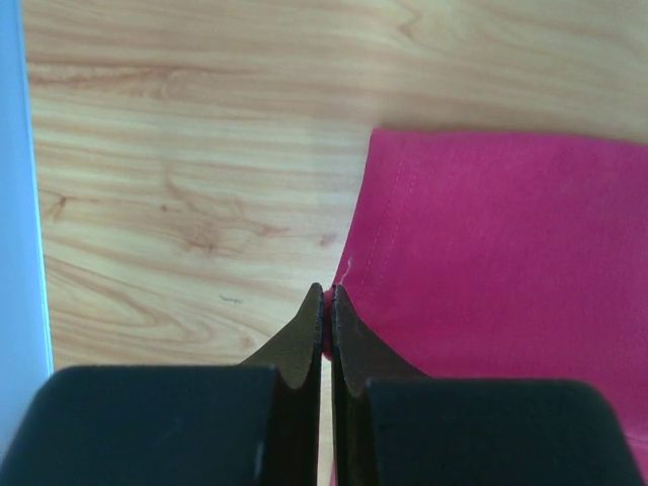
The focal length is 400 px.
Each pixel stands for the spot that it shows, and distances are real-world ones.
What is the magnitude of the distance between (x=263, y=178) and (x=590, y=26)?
5.88 inches

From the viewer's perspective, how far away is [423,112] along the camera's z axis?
6.74 inches

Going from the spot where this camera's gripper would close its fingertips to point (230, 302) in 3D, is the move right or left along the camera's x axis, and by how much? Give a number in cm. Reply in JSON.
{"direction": "left", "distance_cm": 5.4}

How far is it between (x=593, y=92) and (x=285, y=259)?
153 mm

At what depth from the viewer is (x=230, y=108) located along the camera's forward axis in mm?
191

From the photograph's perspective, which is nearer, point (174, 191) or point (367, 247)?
point (367, 247)

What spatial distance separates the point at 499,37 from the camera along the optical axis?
0.157m

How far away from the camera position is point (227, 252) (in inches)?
8.30

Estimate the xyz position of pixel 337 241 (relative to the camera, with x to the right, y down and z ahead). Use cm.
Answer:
(0.3, -0.2, 19.5)

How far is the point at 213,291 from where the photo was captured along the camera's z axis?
21.9 centimetres

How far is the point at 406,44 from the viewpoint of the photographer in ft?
0.544

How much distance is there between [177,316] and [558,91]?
0.220 m

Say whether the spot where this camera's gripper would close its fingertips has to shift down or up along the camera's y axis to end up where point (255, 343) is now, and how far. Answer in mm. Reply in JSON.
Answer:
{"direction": "down", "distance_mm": 34}

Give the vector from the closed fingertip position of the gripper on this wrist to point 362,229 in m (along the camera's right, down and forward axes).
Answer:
(0.016, -0.028, 0.036)

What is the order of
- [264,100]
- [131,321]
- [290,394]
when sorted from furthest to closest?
[131,321], [264,100], [290,394]

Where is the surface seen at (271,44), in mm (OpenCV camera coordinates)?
(-27, -92, 178)

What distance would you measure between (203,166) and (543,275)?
6.68 inches

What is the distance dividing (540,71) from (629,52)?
31 mm

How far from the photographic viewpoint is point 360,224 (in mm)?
186

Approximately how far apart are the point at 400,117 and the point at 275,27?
0.228 ft

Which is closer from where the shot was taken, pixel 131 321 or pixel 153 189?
pixel 153 189

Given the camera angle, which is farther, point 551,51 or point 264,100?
point 264,100

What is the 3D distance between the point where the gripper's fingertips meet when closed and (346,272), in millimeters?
44

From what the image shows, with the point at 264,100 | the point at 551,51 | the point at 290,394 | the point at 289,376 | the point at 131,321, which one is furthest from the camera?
the point at 131,321

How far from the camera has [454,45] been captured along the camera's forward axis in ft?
0.531

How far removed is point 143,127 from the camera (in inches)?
8.03

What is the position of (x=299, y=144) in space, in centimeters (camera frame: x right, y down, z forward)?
(-1.5, -4.8, 18.7)
